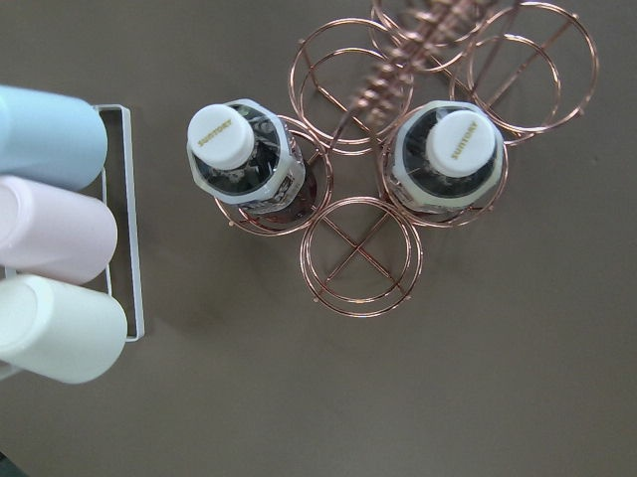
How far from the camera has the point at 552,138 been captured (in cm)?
42.0

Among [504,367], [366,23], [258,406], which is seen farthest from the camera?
[258,406]

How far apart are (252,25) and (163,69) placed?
0.097 metres

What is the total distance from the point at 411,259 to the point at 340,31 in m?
0.225

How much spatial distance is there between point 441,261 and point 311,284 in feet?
0.424

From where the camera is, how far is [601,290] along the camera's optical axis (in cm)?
43.3

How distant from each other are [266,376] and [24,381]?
27.5 centimetres

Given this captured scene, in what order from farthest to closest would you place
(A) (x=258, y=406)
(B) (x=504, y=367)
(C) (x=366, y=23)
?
1. (A) (x=258, y=406)
2. (B) (x=504, y=367)
3. (C) (x=366, y=23)

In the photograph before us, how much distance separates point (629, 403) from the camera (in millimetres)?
444

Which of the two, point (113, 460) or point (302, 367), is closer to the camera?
point (302, 367)

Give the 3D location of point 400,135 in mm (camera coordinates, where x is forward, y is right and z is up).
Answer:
(279, 49, 64)

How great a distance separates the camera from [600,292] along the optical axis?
434mm

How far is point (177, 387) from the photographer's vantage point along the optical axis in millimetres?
495

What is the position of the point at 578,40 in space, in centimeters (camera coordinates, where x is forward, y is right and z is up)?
(40.6, 22.9, 17.8)

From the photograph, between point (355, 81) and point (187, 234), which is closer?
point (355, 81)

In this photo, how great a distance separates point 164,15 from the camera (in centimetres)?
44.5

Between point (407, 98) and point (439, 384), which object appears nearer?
point (407, 98)

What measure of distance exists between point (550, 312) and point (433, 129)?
0.281 metres

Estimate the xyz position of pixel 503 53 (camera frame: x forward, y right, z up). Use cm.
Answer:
(41.6, 16.5, 16.9)

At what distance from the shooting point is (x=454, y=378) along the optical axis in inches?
18.16

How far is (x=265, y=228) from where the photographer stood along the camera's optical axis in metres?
0.450

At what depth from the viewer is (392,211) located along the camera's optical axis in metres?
0.439

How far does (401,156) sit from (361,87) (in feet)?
0.600
